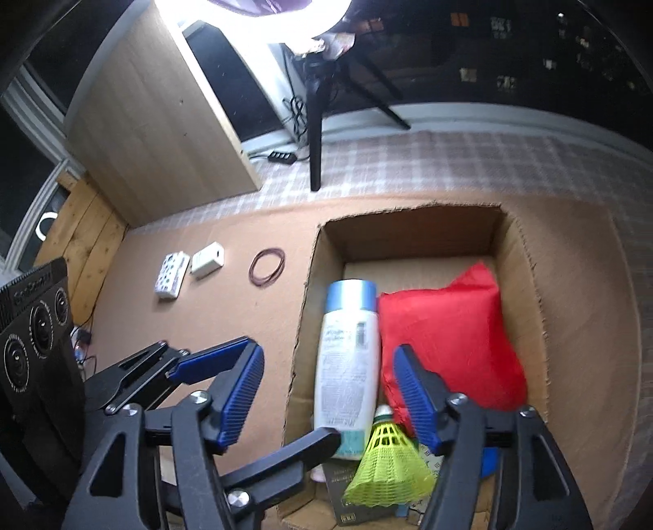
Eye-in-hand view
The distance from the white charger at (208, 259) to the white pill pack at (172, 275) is 8.3 centimeters.
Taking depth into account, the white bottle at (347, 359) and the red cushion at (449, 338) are 7.3 centimeters apart.
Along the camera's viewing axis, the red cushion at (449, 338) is 15.0 centimeters out.
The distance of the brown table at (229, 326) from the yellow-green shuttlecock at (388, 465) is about 24.0 centimeters.
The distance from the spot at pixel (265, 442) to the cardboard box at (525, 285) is 27.0 centimeters.
